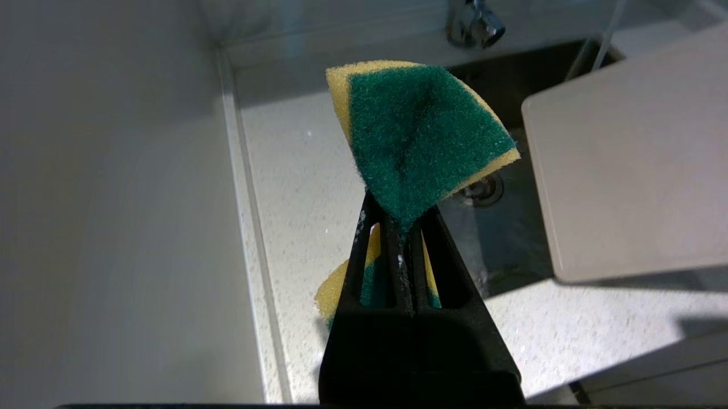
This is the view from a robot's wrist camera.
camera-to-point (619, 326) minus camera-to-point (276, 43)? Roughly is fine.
-0.22 meters
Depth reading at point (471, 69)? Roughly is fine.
0.63 meters
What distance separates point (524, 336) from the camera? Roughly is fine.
0.37 meters
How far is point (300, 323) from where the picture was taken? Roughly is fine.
0.37 meters
